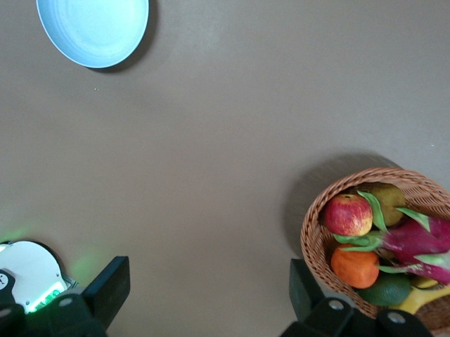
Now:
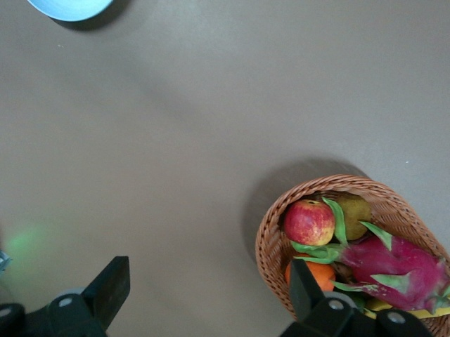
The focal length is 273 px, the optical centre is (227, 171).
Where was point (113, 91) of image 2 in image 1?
[149, 122]
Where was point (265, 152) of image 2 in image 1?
[296, 156]
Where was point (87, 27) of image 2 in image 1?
[118, 69]
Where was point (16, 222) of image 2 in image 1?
[78, 250]
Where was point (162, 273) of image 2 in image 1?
[214, 278]
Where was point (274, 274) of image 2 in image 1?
[321, 266]
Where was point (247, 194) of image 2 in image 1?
[284, 196]
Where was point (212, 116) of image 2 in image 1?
[242, 131]
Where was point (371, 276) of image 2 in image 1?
[414, 257]
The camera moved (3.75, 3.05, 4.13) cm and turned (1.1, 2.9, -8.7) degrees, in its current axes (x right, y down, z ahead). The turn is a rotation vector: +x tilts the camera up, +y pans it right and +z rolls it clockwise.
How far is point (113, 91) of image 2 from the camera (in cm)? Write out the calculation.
In image 1: (149, 122)
Lens distortion: small
Corrected for the turn = (149, 122) rotated by (-1.1, -2.9, 8.7) degrees = (142, 114)
Parallax in x = 142 - 113 = 29 px
Pixels from centre = 142 - 227 = -85 px
Depth = (focal length * move right - pixels from centre * move ahead) / parallax = (273 * 3.75 - (-85) * 4.13) / 29 = (1023.75 - (-351.05)) / 29 = 1374.8 / 29 = 47.4 cm
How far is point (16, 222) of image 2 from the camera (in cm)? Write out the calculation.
In image 1: (78, 250)
Lens distortion: small
Corrected for the turn = (78, 250) rotated by (-1.1, -2.9, 8.7) degrees = (48, 233)
Parallax in x = 48 - 16 = 32 px
Pixels from centre = 48 - 227 = -179 px
Depth = (focal length * move right - pixels from centre * move ahead) / parallax = (273 * 3.75 - (-179) * 4.13) / 32 = (1023.75 - (-739.27)) / 32 = 1763.02 / 32 = 55.1 cm
